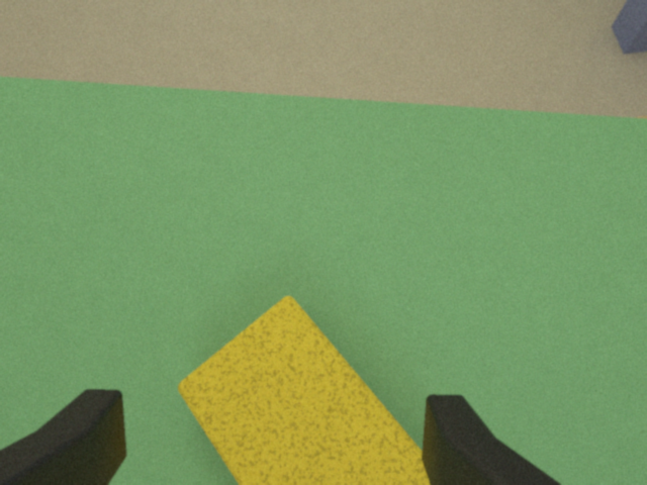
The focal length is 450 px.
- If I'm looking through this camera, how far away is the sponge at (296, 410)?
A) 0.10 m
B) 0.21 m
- B
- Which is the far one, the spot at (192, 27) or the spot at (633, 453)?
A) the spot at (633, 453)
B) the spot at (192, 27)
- B
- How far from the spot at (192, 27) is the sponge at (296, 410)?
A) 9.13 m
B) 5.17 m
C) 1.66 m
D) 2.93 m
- C
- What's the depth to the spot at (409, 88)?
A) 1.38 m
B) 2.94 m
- A
